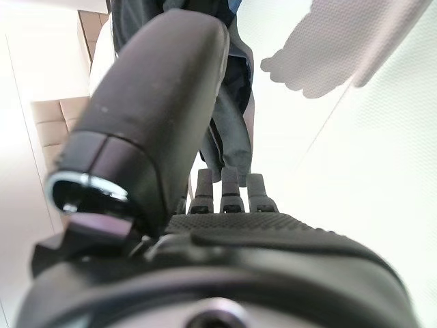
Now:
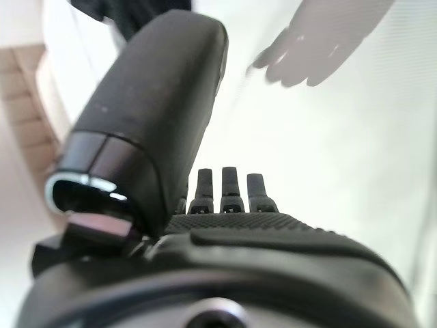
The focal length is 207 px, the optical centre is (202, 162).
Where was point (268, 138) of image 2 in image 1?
[364, 210]
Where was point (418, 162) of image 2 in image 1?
out of view
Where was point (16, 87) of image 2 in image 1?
[58, 135]
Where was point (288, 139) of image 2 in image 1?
[395, 215]
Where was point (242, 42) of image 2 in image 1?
[321, 100]
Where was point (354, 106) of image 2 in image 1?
out of view
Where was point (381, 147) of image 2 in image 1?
out of view
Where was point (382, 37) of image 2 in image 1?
out of view
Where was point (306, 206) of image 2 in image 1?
[426, 306]
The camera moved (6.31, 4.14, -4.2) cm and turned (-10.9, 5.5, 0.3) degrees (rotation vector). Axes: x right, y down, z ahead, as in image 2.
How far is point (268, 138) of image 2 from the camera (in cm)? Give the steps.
In image 1: (364, 210)
Lens distortion: small
With the camera's turn undone = (364, 210) rotated by (10.9, -5.5, -0.3) degrees = (331, 167)
Disparity in x = 331 - 268 = 63 px
Pixels from centre = 331 - 202 = 129 px
Depth = (focal length × move right - pixels from centre × move ahead) / disparity = (207 × 6.31 - 129 × (-4.2)) / 63 = (1306.17 - (-541.8)) / 63 = 1847.97 / 63 = 29.3 cm
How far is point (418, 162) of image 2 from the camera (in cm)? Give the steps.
In image 1: out of view, so can't triangulate
Depth by eye ≈ 25.1 cm
